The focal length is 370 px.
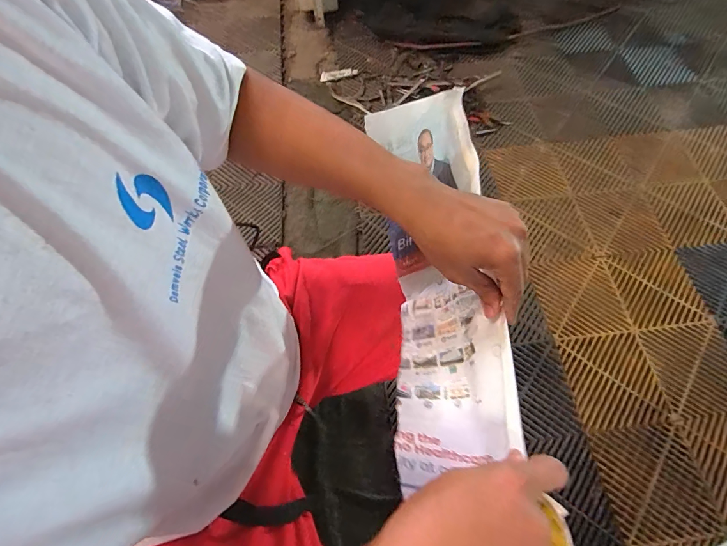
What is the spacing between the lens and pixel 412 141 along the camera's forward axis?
0.461 metres

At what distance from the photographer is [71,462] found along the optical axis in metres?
0.231

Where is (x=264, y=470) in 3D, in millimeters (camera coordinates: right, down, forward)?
(-120, 240, 447)

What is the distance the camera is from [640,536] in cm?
68.7

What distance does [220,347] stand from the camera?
34.4 centimetres

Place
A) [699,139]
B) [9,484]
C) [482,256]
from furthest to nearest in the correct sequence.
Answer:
[699,139], [482,256], [9,484]

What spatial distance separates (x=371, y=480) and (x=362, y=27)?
56.17 inches

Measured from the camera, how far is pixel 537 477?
260 millimetres

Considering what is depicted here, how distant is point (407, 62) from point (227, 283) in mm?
1181

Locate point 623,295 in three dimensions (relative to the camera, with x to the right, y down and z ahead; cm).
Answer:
(63.1, 5.5, 89.4)

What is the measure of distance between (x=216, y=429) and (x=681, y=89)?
1616 mm

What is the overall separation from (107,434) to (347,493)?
0.600 metres

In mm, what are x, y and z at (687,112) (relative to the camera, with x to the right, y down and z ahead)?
(994, -494, 1133)

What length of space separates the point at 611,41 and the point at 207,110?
161.3cm

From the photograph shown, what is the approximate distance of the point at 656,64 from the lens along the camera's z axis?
4.096 feet

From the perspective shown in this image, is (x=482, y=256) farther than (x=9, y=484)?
Yes

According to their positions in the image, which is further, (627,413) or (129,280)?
(627,413)

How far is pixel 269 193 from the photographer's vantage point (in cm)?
105.5

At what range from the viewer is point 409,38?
1272mm

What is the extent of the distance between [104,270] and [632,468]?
955 mm

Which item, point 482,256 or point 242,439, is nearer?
point 482,256

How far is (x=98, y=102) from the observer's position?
0.217 metres

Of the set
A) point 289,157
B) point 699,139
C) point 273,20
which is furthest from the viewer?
point 273,20
